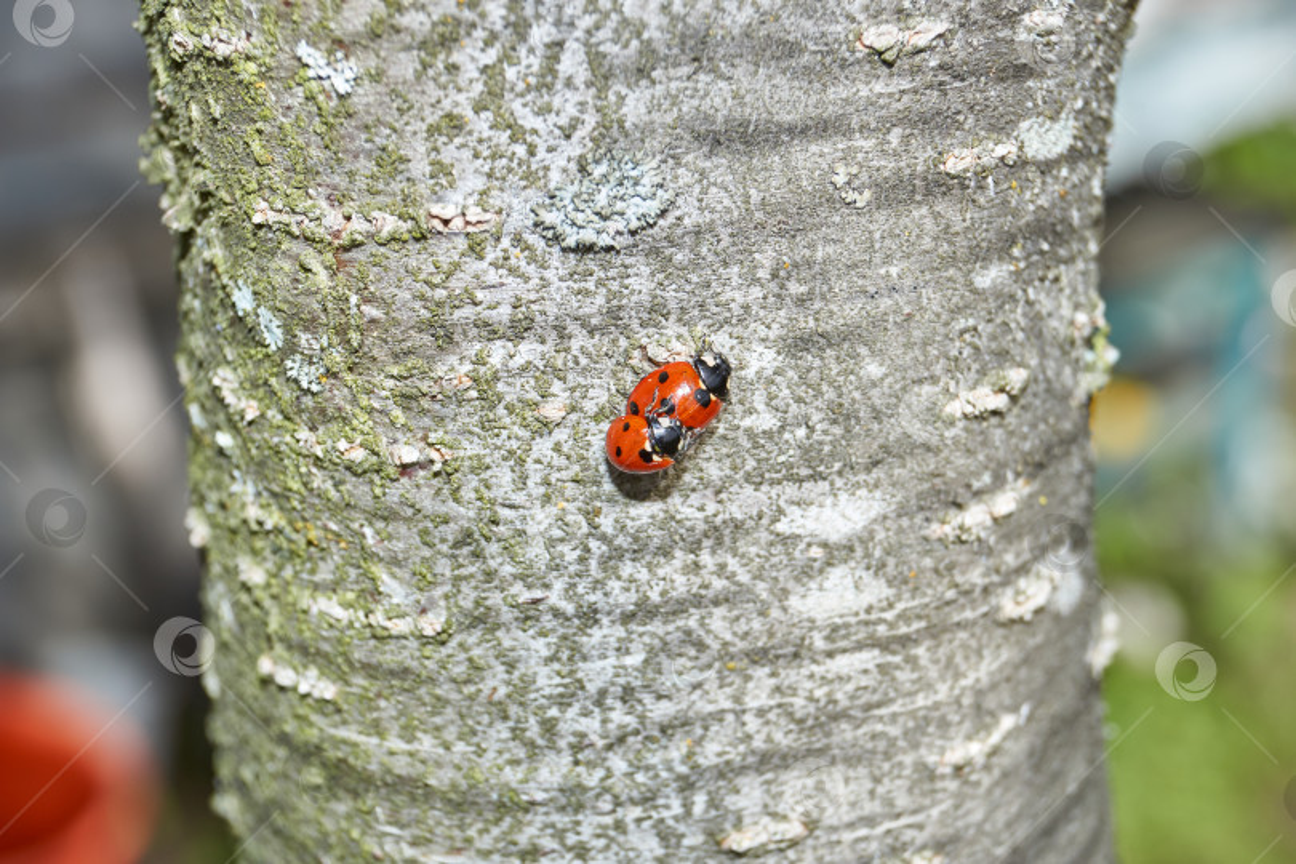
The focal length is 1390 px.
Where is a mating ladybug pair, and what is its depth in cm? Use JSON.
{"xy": [668, 413], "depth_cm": 9.0}
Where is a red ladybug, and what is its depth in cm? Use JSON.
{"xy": [684, 391], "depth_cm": 9.3}
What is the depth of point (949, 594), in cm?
10.9
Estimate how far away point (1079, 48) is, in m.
0.103
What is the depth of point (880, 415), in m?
0.102
